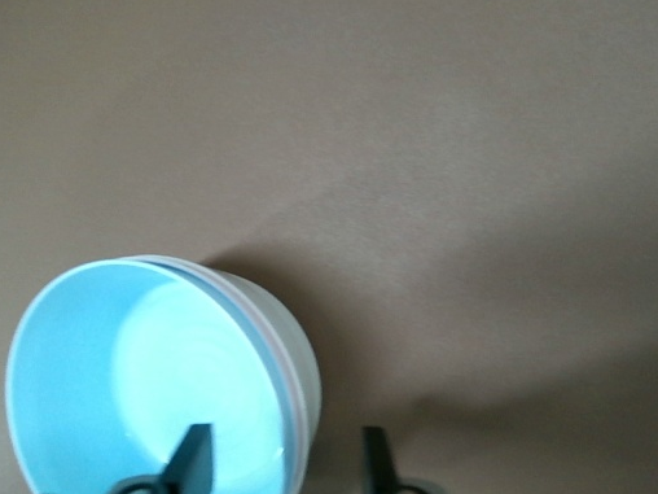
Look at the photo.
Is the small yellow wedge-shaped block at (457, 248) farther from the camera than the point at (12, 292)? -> not in the image
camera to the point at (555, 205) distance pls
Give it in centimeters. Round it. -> 18
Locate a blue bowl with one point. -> (150, 397)
